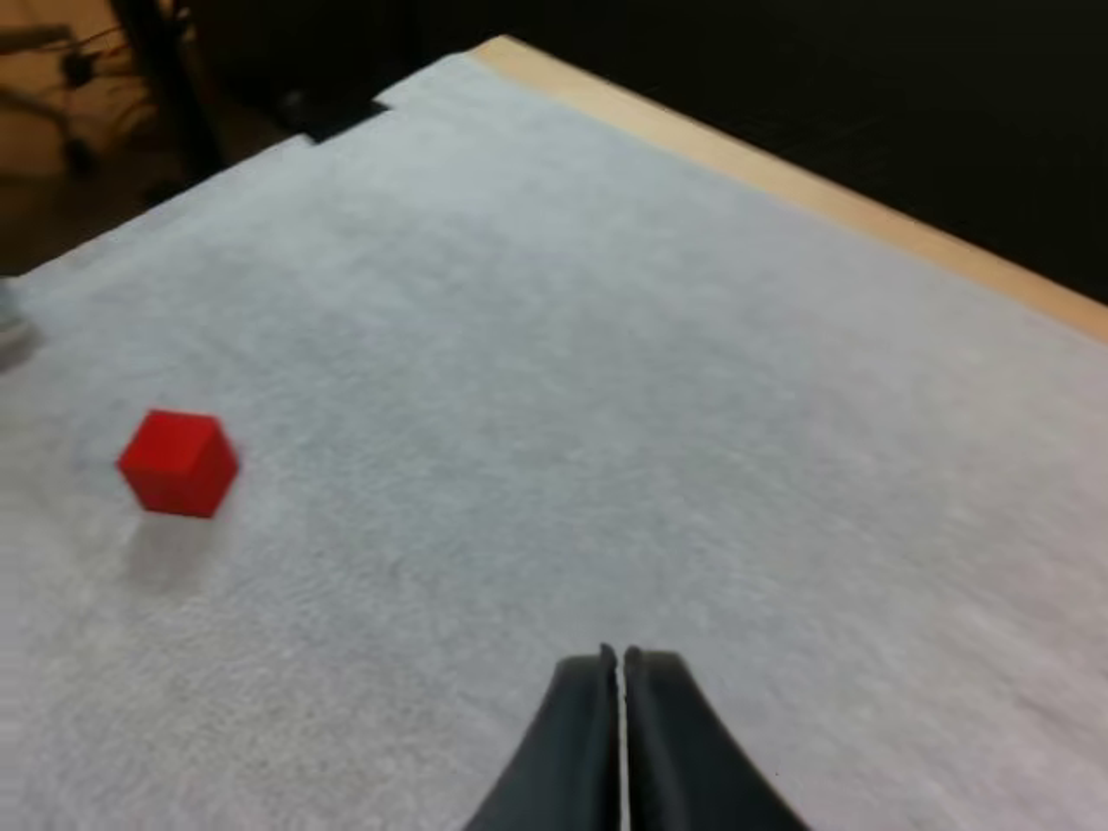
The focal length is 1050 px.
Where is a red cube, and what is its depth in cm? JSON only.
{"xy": [179, 461], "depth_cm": 53.3}
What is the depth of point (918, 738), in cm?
44.9
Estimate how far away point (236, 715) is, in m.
0.477
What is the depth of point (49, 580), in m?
0.535
